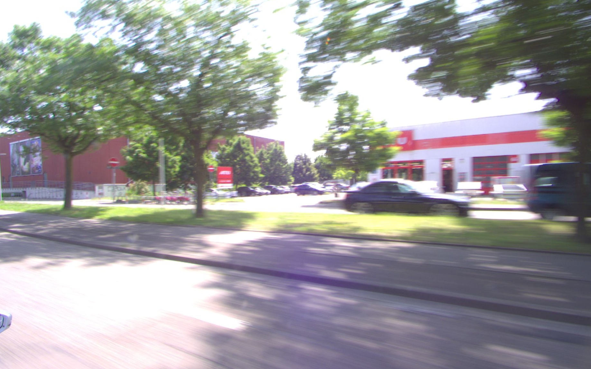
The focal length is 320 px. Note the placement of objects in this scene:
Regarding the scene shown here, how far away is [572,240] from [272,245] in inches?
258

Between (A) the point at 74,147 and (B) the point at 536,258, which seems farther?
(A) the point at 74,147

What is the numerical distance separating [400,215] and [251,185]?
4486cm

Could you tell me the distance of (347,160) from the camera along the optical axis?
2223cm

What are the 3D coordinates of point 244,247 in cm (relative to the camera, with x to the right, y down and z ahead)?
(-122, 145, 751)

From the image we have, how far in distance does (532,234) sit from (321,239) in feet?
16.4

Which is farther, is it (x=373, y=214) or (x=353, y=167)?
(x=353, y=167)

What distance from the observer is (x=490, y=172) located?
29.7 m

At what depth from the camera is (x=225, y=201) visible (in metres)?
27.3

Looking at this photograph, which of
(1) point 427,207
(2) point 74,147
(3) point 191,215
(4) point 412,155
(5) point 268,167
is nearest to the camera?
(1) point 427,207

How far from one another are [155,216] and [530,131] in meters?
30.8

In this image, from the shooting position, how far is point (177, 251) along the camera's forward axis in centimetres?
740

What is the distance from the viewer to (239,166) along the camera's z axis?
50.7 meters

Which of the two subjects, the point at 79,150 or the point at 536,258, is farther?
the point at 79,150

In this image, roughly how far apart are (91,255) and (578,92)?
11.1 metres

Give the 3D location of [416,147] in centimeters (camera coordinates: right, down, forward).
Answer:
(1248, -369, 3284)

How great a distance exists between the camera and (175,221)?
12224mm

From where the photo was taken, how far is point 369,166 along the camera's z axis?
66.2ft

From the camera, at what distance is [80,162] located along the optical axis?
48.4 meters

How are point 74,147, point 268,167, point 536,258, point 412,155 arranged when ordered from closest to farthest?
point 536,258 → point 74,147 → point 412,155 → point 268,167

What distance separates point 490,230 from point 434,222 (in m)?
1.53

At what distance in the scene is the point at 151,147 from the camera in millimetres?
32648

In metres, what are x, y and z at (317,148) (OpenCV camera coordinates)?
(1.49, -2.37, 21.76)
